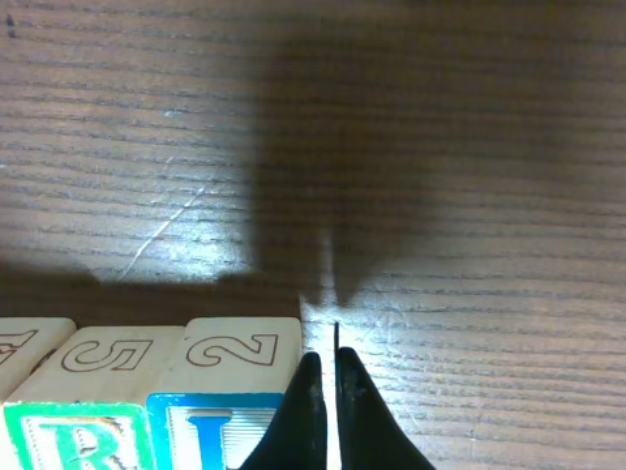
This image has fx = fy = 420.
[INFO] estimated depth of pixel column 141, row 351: 4.0 inches
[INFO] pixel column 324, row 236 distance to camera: 4.1 inches
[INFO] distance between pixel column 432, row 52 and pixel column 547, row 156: 1.4 inches
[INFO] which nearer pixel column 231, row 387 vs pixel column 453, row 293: pixel column 231, row 387
